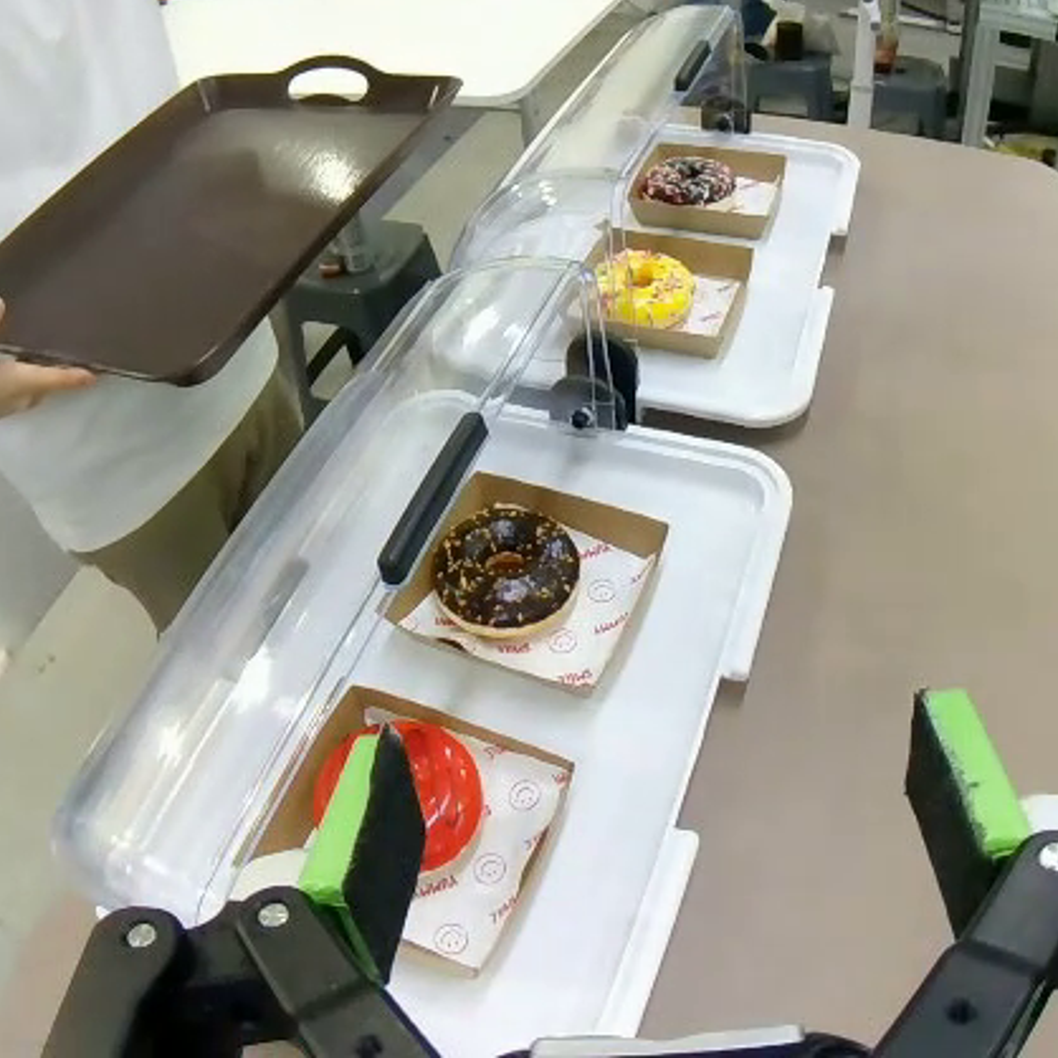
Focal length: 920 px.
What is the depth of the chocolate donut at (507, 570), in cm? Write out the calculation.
Actual size ≈ 8.9 cm
Edges: (434, 572), (578, 572)
Apparent size = 578 − 434 = 144 px
Depth = focal length × actual size / apparent size = 920 × 8.9 / 144 = 56.9 cm
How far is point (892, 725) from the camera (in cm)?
51.0
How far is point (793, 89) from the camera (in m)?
2.367
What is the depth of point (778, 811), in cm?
47.8
